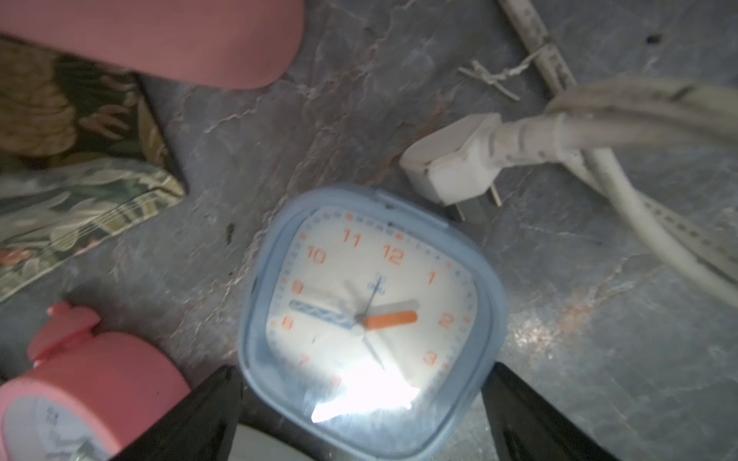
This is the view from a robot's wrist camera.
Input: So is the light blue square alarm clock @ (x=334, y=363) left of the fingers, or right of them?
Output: left
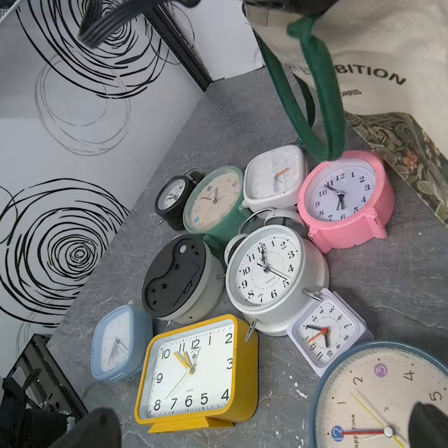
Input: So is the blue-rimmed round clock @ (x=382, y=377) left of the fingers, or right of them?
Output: right
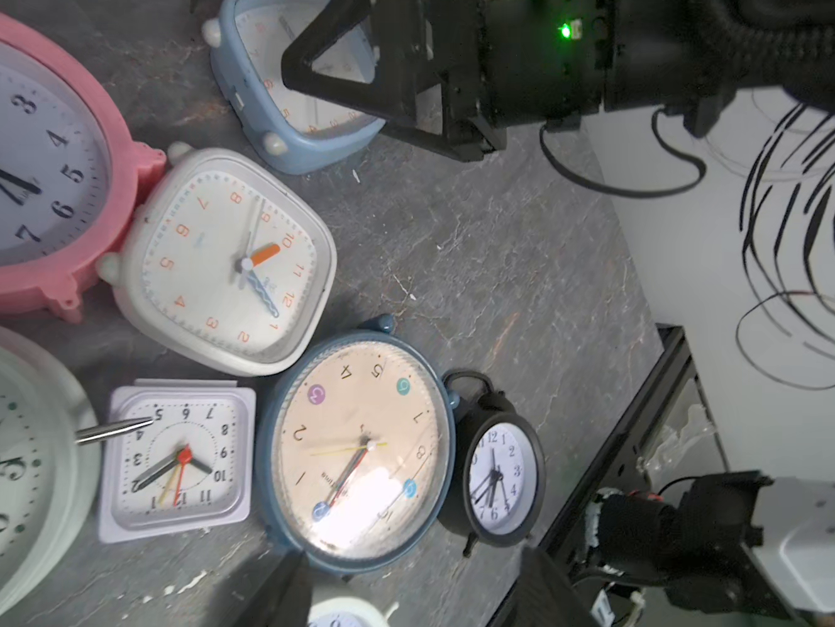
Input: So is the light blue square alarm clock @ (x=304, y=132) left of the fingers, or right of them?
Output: left
